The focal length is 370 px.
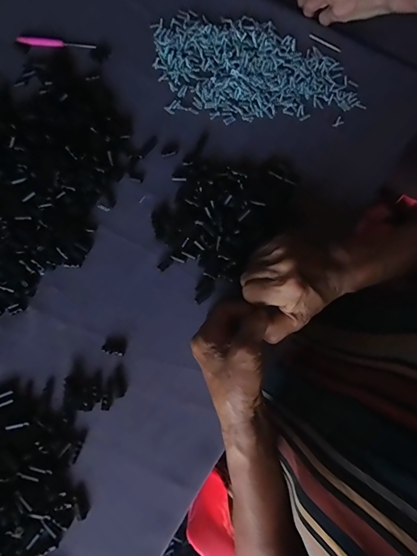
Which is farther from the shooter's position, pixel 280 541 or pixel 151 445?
pixel 151 445

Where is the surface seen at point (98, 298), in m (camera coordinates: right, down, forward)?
(-0.125, 0.024, 0.419)

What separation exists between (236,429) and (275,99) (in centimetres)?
39.1

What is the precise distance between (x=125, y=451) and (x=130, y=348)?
0.108m

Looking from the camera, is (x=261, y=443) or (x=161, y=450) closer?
(x=261, y=443)

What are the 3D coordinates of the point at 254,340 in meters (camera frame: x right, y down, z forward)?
(0.039, 0.054, 0.317)

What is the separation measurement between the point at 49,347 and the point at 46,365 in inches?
0.80

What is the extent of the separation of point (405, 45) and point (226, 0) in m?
0.241

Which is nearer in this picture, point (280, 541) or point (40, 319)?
point (280, 541)

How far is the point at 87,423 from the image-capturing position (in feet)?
1.281

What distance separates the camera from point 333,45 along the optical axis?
1.585 feet

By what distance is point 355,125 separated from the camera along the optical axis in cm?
60.5

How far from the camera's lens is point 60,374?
1.321 ft

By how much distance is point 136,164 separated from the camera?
1.477ft

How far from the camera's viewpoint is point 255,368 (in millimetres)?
307

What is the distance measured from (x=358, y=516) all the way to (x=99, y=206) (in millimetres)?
382

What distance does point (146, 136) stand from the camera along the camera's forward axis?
45.7 cm

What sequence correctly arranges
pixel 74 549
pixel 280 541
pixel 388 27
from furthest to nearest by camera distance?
pixel 388 27
pixel 74 549
pixel 280 541

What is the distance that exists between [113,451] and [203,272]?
8.43 inches

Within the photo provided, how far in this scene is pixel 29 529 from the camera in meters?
0.366

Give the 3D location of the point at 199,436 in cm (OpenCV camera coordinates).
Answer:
(-0.9, 16.9, 39.4)

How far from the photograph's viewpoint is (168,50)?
48.0 cm

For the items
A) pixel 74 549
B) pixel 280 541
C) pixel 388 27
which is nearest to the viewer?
pixel 280 541
